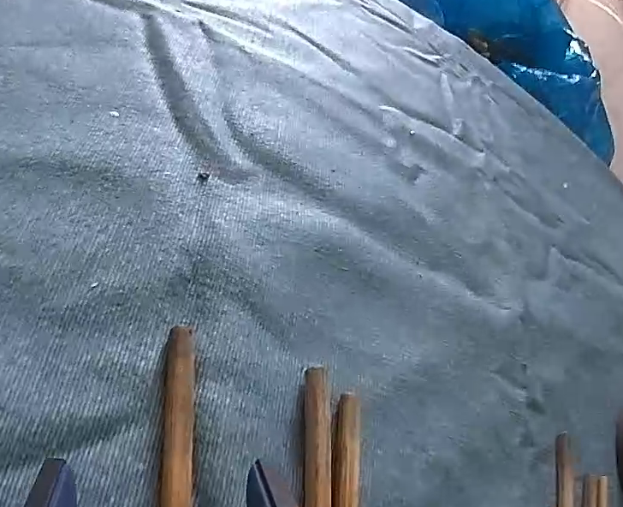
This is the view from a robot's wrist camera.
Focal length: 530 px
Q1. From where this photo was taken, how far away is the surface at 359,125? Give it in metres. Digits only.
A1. 0.272

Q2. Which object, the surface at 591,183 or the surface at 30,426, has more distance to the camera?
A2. surface at 591,183

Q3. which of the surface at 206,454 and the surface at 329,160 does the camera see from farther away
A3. surface at 329,160

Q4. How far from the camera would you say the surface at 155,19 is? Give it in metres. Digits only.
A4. 0.238

